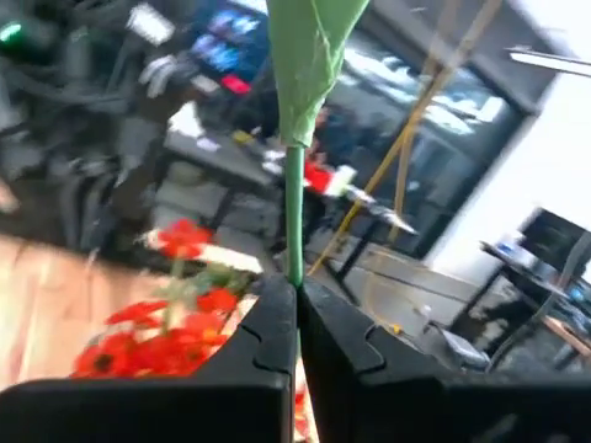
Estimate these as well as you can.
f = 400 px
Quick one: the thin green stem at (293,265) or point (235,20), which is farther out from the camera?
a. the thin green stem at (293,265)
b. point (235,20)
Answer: b
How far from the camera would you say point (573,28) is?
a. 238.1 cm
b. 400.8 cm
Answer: b
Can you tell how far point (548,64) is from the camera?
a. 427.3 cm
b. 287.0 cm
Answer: a
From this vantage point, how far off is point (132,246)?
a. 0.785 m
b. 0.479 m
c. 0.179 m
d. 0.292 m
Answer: a
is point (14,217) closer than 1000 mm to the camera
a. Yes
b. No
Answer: a
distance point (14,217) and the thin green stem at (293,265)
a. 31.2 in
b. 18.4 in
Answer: a
